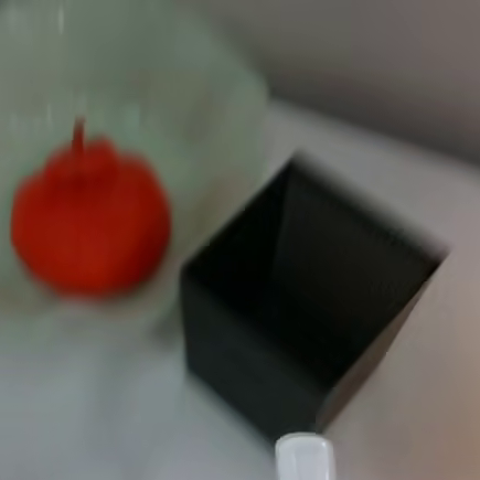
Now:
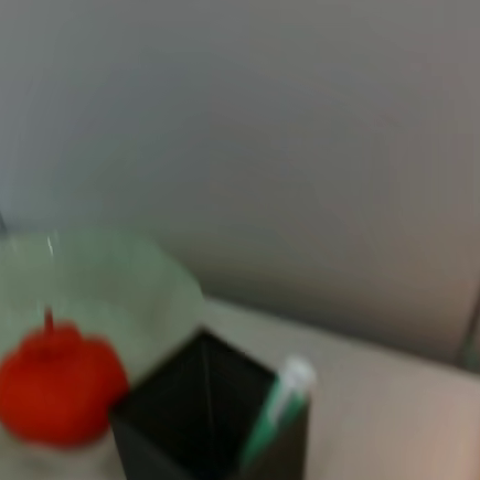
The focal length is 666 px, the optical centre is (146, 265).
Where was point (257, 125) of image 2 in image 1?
out of view
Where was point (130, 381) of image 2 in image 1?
[175, 217]
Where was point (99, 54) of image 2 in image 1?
out of view
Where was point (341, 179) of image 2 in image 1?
out of view
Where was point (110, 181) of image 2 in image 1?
out of view
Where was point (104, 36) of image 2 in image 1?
out of view
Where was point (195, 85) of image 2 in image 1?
out of view
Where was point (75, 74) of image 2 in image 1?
out of view
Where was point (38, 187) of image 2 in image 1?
out of view
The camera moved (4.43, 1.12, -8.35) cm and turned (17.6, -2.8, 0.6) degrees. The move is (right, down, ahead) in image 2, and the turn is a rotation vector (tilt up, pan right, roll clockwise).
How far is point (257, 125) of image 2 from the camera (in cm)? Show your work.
In image 1: out of view, so can't triangulate
Depth by eye ≈ 41.1 cm
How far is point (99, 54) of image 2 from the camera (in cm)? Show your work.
In image 1: out of view, so can't triangulate
Depth by eye ≈ 42.9 cm
